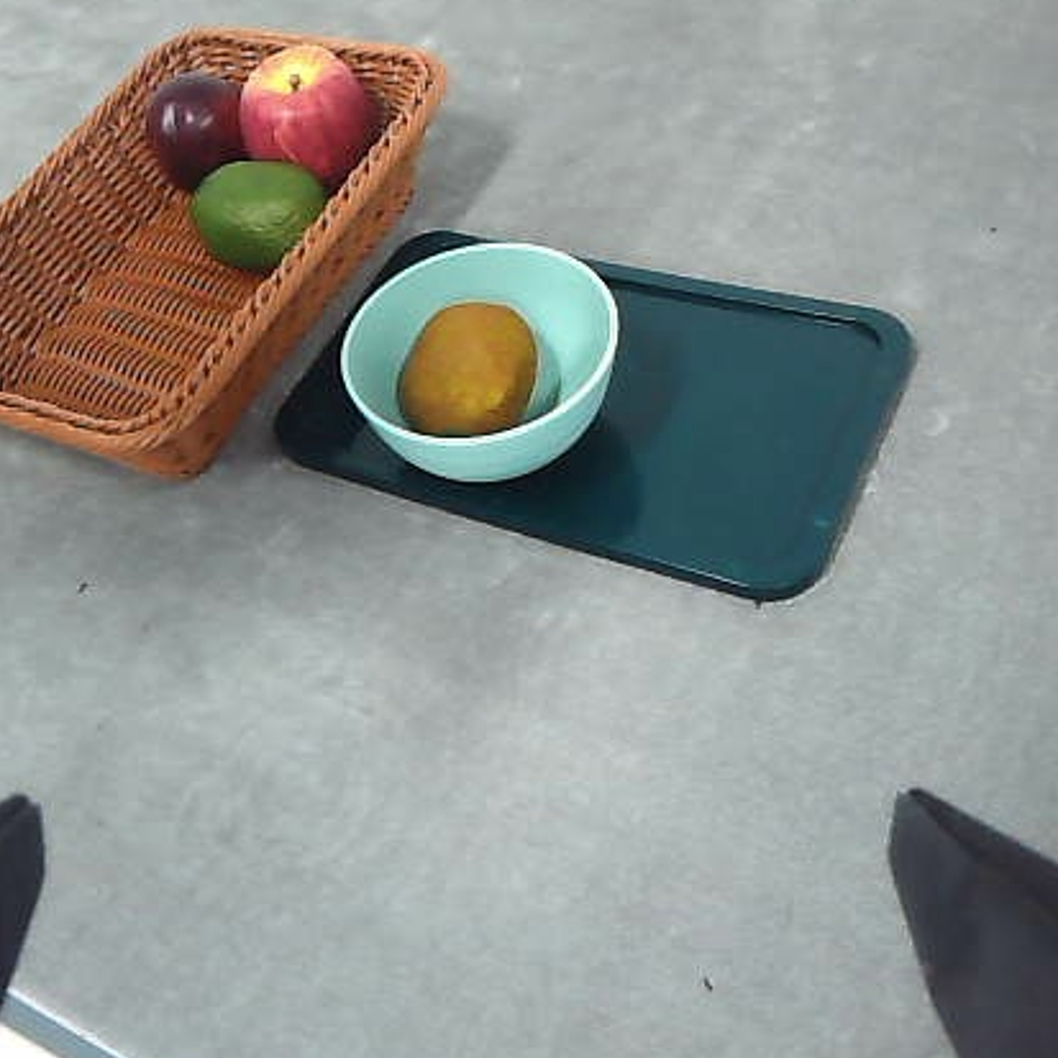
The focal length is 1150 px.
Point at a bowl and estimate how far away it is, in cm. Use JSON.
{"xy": [544, 285], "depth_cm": 51.8}
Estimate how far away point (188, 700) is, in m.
0.48
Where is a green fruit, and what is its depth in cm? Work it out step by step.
Pixel: (254, 208)
Opposite edges: (212, 254), (292, 164)
Apparent span = √((292 - 212)² + (254 - 164)²) = 120 px
True span ≈ 6.2 cm
Depth = focal length · true span / apparent span = 1150 · 6.2 / 120 = 59.4 cm
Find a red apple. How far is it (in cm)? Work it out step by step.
Pixel: (306, 106)
Opposite edges: (247, 85), (372, 139)
Apparent span = √((372 - 247)² + (139 - 85)²) = 136 px
True span ≈ 6.9 cm
Depth = focal length · true span / apparent span = 1150 · 6.9 / 136 = 58.3 cm
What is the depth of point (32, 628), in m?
0.52
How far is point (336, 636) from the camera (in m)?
0.49
